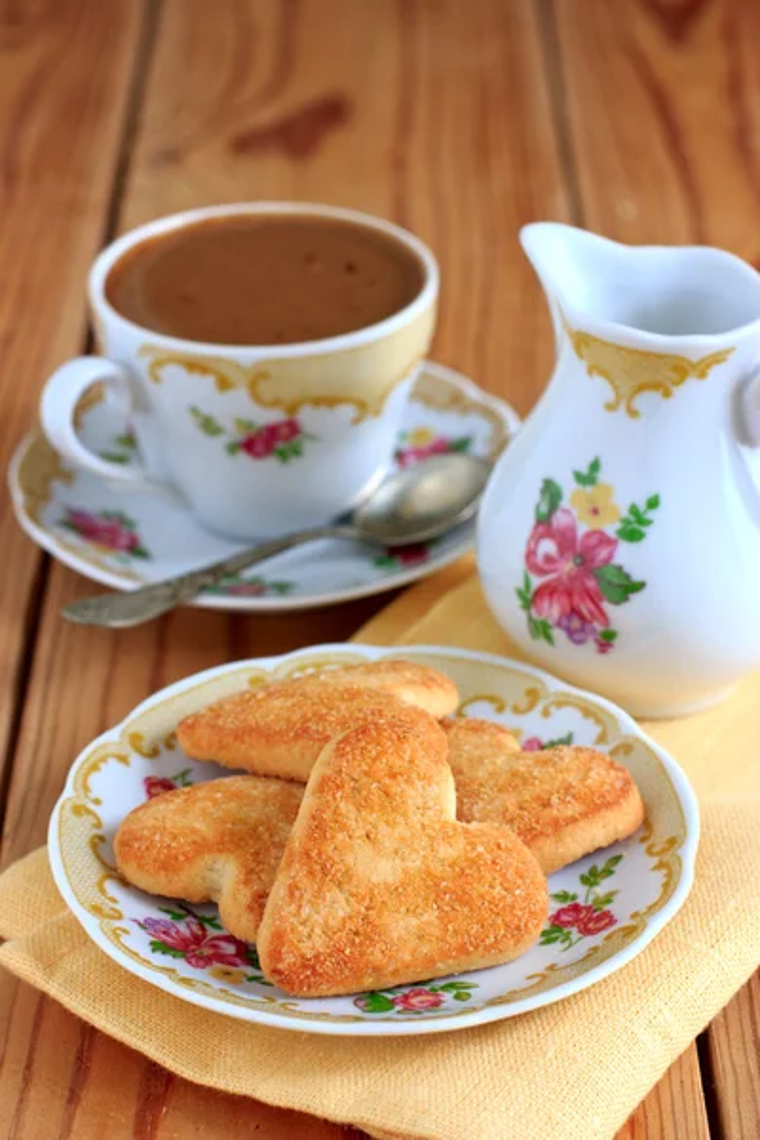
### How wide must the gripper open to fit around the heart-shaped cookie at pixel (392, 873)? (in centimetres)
Roughly 5.8 cm.

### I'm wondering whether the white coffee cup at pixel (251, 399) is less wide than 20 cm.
Yes.

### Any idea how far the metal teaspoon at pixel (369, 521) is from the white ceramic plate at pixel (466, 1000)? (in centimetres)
Roughly 22.7 cm.

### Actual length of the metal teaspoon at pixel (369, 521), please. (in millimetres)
Roughly 133 mm.

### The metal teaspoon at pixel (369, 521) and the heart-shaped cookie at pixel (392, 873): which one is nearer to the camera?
The heart-shaped cookie.

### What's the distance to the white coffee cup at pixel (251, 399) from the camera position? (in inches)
Roughly 27.7 in.

